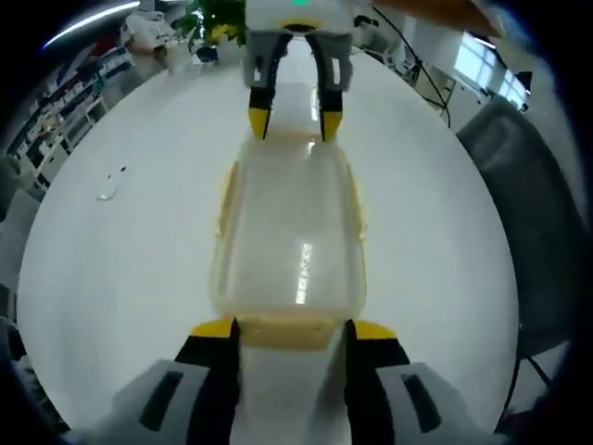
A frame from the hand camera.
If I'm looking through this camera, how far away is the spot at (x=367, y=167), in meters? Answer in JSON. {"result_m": 0.195}
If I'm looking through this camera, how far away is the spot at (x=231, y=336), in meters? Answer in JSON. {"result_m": 0.085}
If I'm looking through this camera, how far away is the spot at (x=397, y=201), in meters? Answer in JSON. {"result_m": 0.173}
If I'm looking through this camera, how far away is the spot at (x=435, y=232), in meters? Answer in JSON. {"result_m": 0.157}
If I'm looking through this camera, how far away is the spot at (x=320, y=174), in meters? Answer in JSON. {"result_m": 0.182}
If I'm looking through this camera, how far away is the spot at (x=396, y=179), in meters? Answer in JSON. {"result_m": 0.188}
